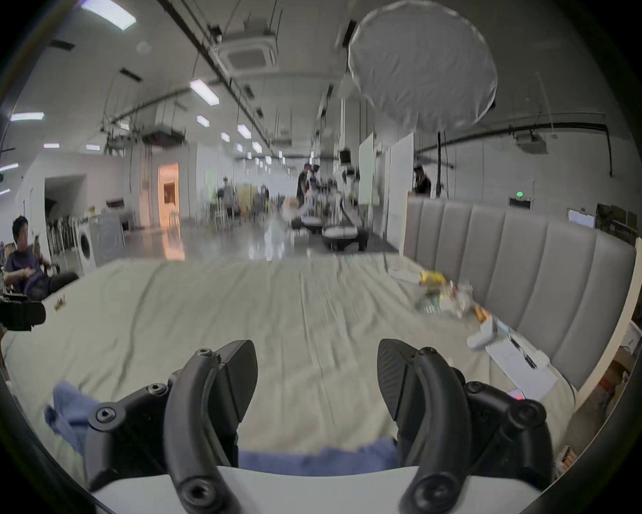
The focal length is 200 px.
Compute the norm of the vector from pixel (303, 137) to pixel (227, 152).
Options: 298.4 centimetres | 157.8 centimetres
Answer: 298.4 centimetres
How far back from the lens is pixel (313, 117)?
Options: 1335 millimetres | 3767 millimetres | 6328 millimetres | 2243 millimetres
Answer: 6328 millimetres
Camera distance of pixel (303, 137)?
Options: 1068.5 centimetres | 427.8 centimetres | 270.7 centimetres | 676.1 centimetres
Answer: 676.1 centimetres
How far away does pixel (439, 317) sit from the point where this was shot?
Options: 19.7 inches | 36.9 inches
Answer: 19.7 inches
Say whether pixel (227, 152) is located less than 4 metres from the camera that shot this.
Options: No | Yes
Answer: No
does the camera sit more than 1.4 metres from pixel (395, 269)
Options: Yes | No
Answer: No
